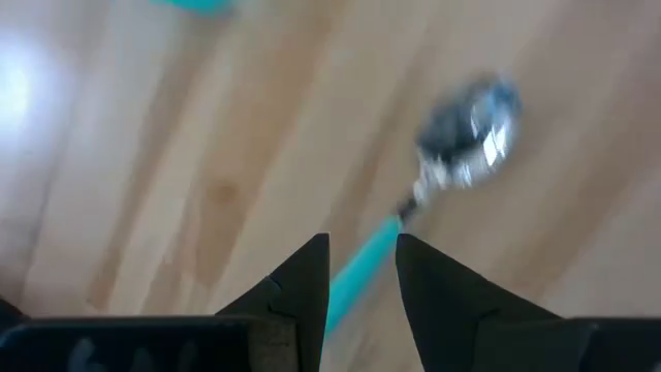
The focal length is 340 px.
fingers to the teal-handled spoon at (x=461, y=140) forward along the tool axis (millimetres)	81
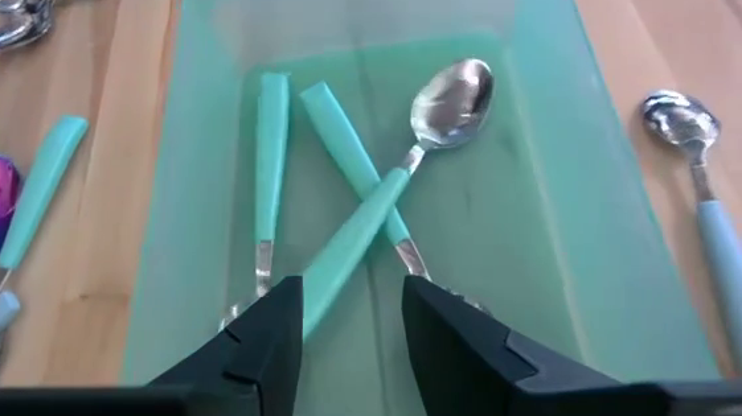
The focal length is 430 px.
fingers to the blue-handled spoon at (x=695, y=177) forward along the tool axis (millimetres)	106
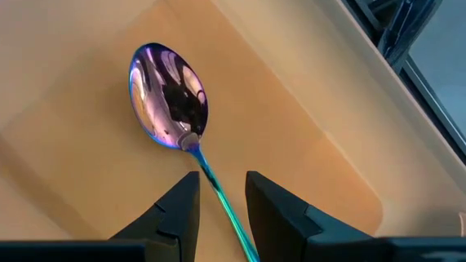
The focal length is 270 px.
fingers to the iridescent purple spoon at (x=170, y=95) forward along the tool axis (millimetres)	45
